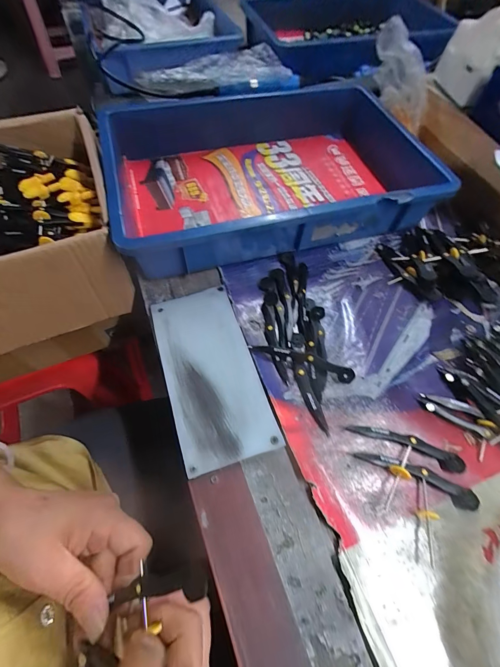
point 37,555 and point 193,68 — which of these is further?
point 193,68

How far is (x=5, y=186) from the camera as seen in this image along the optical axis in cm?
42.3

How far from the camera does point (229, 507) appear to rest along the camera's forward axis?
271mm

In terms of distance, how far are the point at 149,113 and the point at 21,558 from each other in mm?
522

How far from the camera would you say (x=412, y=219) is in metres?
0.429

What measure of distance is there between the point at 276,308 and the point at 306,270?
81mm

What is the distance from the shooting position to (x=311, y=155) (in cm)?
53.0

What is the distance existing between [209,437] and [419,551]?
20.9cm

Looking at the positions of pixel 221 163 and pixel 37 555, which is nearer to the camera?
pixel 37 555

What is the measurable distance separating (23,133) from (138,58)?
26.4 centimetres

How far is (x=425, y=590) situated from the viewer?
250 millimetres

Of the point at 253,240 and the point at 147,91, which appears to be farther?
the point at 147,91

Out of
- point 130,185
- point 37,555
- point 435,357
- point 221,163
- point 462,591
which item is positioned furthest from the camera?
point 221,163

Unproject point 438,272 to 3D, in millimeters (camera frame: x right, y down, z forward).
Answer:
(247, -80, 400)

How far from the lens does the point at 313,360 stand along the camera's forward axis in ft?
1.092

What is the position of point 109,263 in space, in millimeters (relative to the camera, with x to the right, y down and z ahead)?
(-164, -82, 358)

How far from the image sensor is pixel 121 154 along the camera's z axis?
0.482 meters

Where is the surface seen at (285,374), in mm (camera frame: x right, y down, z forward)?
(39, 45, 336)

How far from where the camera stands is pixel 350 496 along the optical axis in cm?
28.0

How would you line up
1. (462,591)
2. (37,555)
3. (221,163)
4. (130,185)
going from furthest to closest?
(221,163) → (130,185) → (462,591) → (37,555)

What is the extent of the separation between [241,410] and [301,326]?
0.124 m

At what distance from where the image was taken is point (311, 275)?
0.406 meters

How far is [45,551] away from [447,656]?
11.92 inches
